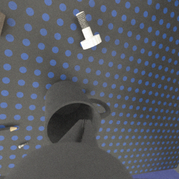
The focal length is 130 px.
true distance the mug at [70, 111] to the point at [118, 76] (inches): 6
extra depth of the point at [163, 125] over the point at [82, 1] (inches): 7
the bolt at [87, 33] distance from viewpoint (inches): 9
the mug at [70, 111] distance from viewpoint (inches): 11
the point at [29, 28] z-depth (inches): 9
